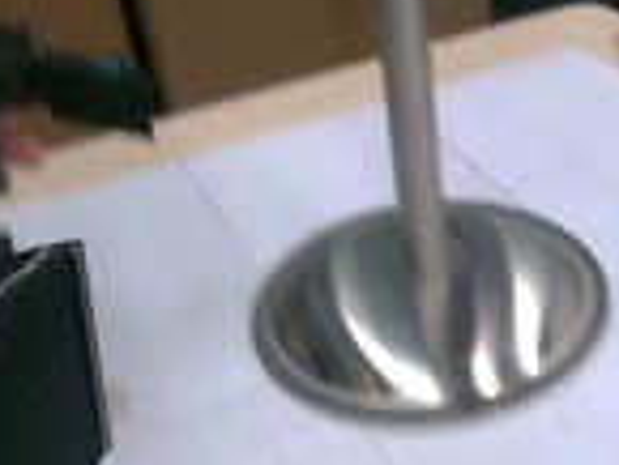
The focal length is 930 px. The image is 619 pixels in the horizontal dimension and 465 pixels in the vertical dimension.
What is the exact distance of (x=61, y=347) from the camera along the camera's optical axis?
0.092 metres

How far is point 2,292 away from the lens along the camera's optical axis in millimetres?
84

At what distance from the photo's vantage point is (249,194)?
48.8 centimetres

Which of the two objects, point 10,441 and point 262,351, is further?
point 262,351

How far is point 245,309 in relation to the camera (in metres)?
0.406

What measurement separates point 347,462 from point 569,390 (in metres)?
0.085

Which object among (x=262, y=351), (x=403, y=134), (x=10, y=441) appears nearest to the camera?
(x=10, y=441)

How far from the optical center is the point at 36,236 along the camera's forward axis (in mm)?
484

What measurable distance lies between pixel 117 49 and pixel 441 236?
1.621 meters

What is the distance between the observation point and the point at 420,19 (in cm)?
32.4

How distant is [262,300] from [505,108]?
20.9 cm

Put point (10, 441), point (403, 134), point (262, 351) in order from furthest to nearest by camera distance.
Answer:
point (262, 351), point (403, 134), point (10, 441)

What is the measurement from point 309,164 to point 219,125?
0.114 metres

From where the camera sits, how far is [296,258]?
1.393ft

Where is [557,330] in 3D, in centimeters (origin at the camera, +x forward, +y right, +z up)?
(35.9, 9.9, -3.9)

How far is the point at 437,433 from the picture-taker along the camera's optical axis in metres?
0.327

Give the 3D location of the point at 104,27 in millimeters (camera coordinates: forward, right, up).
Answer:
(1871, -387, 396)

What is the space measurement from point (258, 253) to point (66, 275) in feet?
1.134

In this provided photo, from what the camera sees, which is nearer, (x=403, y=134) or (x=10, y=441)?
(x=10, y=441)

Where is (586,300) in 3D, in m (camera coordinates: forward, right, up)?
(0.369, 0.114, -0.028)

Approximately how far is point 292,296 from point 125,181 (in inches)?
6.21

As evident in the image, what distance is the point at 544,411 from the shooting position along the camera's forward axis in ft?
1.073
